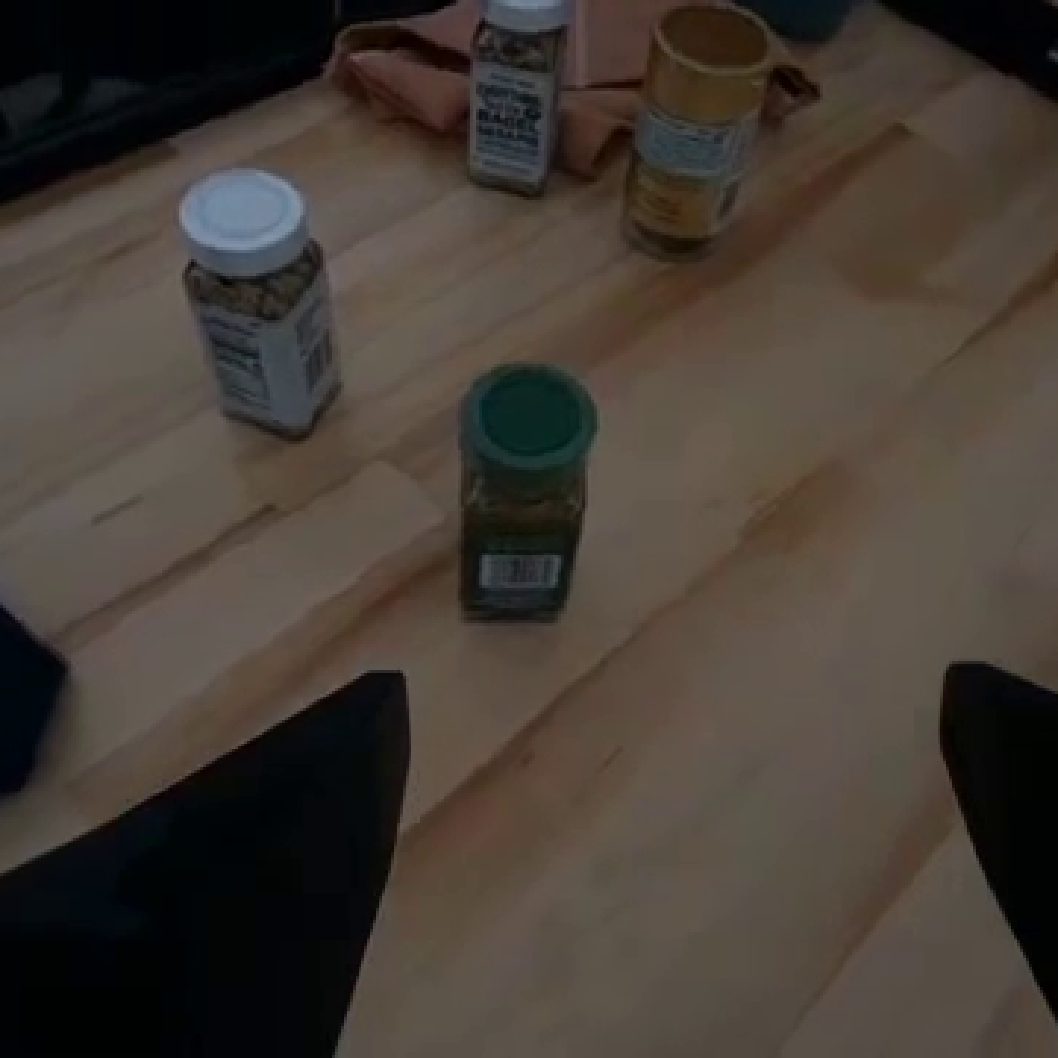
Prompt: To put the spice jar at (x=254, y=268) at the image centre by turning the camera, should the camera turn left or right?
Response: Left

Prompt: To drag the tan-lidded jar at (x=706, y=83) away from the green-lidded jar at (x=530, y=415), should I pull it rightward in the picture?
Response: Yes

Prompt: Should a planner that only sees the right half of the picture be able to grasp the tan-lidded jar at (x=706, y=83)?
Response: Yes

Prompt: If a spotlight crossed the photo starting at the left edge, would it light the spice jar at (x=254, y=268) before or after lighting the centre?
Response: Before

